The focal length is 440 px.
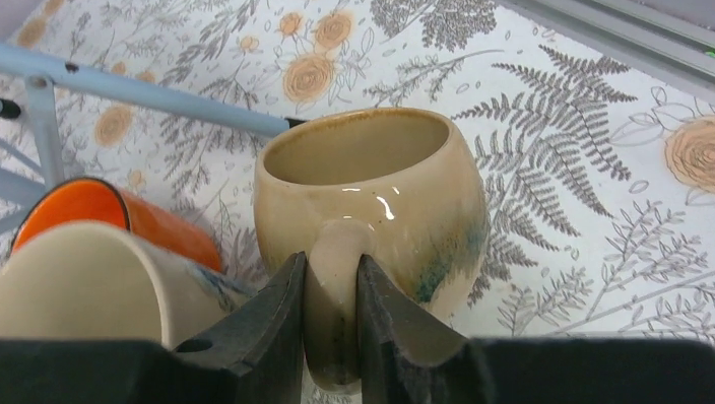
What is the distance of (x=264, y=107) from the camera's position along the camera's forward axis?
318 millimetres

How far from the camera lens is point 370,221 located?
14.5cm

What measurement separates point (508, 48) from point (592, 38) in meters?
0.05

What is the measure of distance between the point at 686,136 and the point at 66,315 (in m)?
0.30

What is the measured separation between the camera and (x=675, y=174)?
0.22 meters

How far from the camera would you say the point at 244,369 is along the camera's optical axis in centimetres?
5.9

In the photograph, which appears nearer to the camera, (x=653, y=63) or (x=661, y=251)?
(x=661, y=251)

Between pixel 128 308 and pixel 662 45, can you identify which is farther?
pixel 662 45

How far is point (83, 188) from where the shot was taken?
231mm

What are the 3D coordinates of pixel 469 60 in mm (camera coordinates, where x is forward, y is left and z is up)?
(280, -70, 89)

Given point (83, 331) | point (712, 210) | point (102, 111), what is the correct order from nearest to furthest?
point (83, 331) → point (712, 210) → point (102, 111)

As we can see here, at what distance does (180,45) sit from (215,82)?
0.06 m

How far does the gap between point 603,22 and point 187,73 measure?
0.982ft

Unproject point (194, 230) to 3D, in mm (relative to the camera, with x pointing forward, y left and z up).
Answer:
(274, 104, -18)

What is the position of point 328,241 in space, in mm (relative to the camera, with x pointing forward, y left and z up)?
(136, 9, -12)

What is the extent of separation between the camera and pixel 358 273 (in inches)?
5.08

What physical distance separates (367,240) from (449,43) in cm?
19.6

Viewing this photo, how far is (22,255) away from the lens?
0.15 m

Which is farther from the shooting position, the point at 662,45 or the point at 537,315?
the point at 662,45

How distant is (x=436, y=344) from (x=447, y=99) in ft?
0.73

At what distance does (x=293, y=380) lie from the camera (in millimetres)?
111

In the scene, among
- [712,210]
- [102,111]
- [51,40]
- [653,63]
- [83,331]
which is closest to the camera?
[83,331]

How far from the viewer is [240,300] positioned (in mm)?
172
